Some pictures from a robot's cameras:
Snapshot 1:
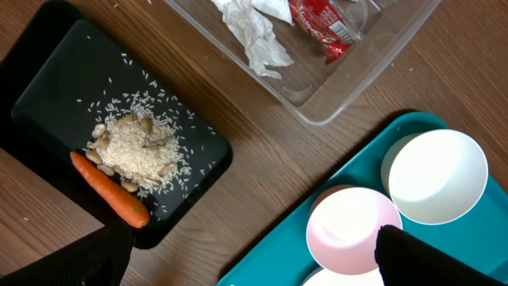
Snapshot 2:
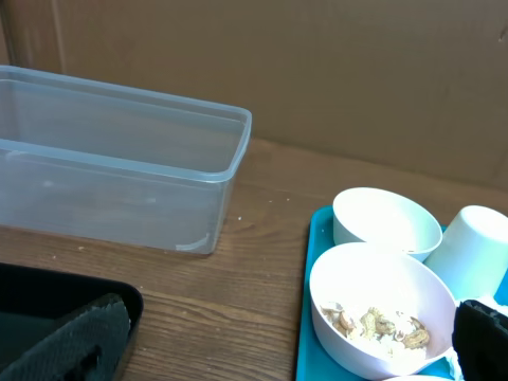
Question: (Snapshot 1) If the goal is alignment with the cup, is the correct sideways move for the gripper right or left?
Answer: right

